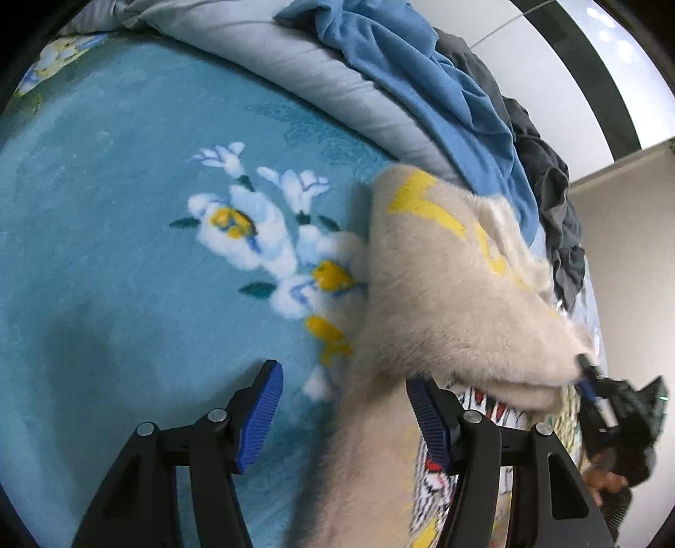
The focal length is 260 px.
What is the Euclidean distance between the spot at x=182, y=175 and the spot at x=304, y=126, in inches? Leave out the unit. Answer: 4.2
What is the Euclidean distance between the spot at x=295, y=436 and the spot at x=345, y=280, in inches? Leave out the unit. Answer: 3.7
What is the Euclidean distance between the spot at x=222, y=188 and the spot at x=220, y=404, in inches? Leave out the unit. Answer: 4.5
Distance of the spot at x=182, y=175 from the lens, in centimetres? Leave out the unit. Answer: 11.6
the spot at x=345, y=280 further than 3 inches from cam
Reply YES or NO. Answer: YES
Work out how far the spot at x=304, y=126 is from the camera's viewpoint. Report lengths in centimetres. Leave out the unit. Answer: 17.3
